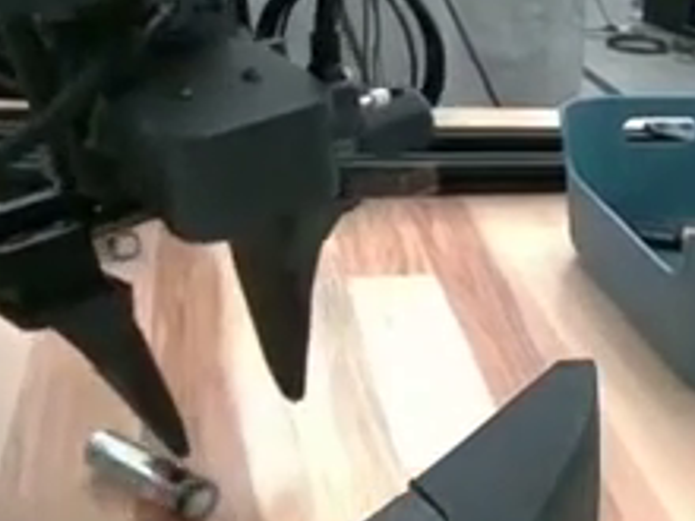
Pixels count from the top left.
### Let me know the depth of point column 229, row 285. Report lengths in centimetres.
Approx. 51.4 centimetres

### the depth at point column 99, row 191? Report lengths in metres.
Approx. 0.323 metres

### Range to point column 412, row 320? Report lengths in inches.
Approx. 18.9 inches

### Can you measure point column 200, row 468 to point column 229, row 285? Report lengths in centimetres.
Approx. 14.5 centimetres

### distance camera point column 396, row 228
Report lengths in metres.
Approx. 0.579 metres

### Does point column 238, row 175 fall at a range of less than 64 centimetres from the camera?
Yes

